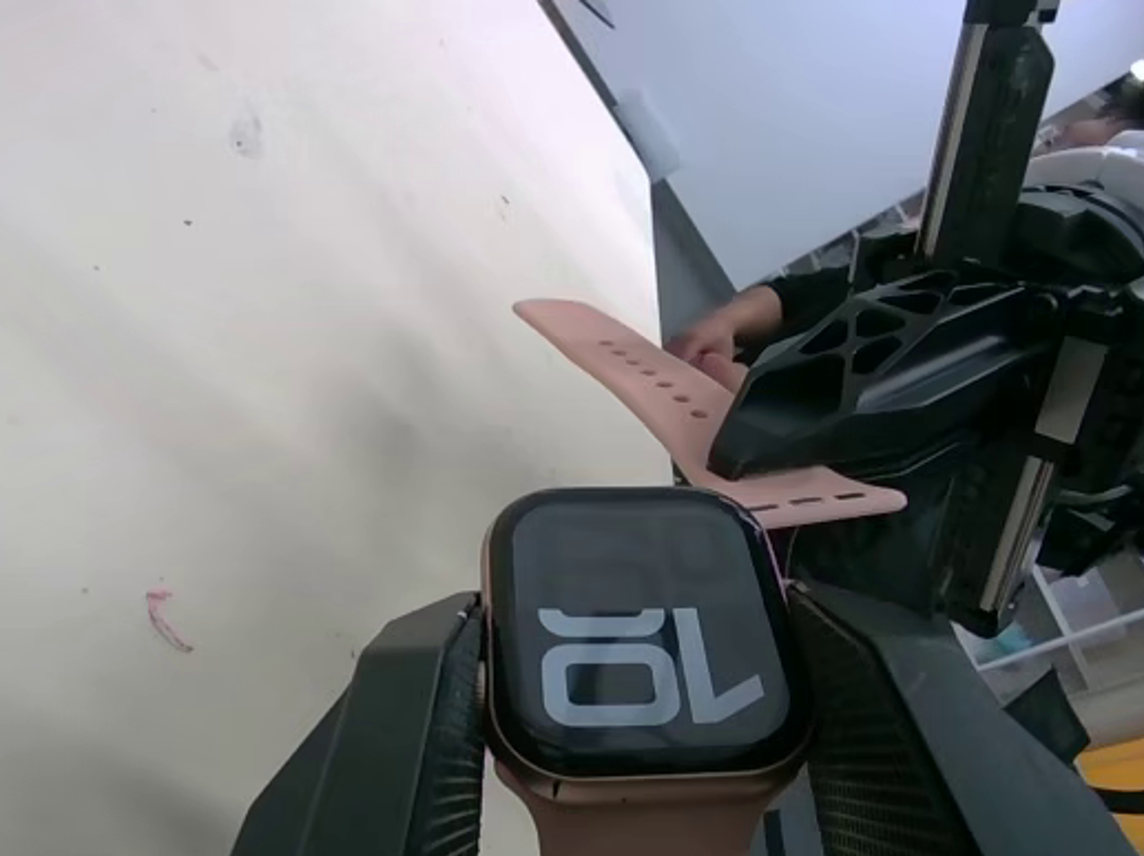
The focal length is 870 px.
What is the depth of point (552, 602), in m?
0.10
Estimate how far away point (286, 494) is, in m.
0.16
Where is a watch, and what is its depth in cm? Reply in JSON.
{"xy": [645, 684], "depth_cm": 8.8}
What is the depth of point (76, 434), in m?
0.13
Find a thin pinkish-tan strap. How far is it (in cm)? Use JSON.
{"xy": [684, 408], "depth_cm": 12.9}
